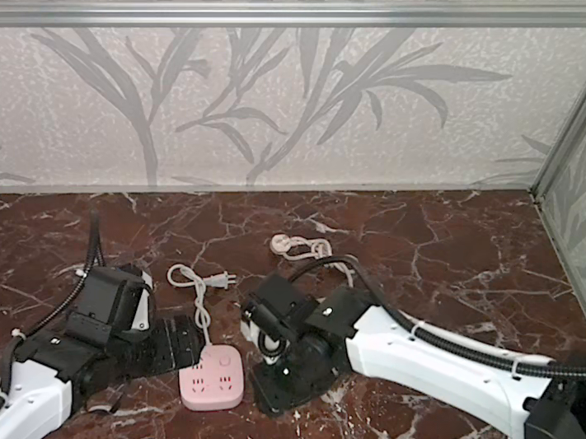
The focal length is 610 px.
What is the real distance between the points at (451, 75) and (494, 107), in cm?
12.7
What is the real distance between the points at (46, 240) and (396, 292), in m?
0.661
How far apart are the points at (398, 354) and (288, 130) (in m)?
0.698
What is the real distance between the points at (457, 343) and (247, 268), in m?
0.603
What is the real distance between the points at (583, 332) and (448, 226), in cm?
29.5
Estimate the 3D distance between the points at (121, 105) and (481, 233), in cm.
73.4
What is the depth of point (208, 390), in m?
0.928
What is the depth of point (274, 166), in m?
1.250
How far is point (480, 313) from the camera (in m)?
1.056
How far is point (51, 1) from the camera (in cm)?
96.3
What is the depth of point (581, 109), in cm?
111.1
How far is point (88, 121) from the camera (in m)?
1.163
